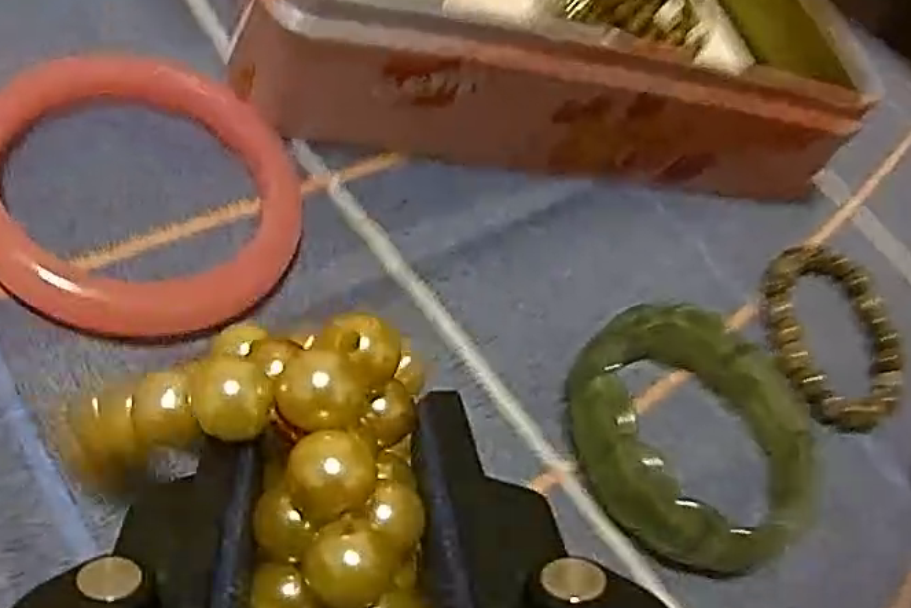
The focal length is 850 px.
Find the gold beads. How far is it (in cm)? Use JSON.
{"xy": [323, 487], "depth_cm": 9.4}
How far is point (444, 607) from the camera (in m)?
0.080
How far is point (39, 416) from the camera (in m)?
0.144
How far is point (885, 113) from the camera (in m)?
0.316
